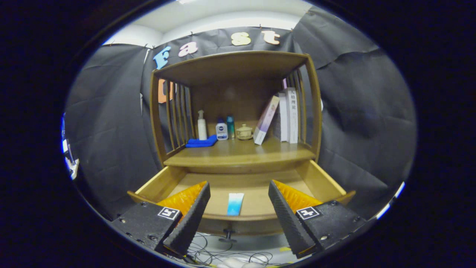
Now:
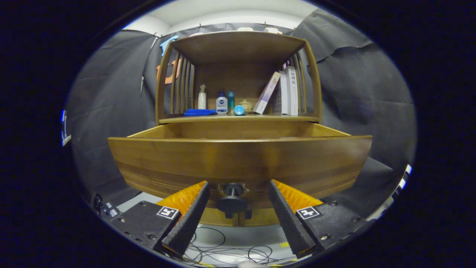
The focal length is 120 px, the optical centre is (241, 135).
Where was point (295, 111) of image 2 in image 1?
[294, 139]
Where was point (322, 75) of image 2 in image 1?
[324, 84]
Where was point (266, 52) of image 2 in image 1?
[263, 70]
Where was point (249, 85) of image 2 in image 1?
[248, 106]
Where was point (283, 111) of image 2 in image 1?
[283, 138]
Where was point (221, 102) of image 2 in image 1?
[221, 128]
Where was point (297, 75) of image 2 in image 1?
[297, 97]
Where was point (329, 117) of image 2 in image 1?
[332, 128]
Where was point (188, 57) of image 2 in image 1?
[180, 81]
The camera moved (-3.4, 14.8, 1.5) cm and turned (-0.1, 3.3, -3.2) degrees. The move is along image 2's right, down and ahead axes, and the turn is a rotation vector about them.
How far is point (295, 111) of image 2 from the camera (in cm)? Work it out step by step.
Match in image 1: (294, 139)
Lens distortion: too large to triangulate
Depth by eye: about 47.5 cm
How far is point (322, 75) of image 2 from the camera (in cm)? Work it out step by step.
Match in image 1: (324, 84)
Lens distortion: too large to triangulate
Depth by eye: about 70.6 cm
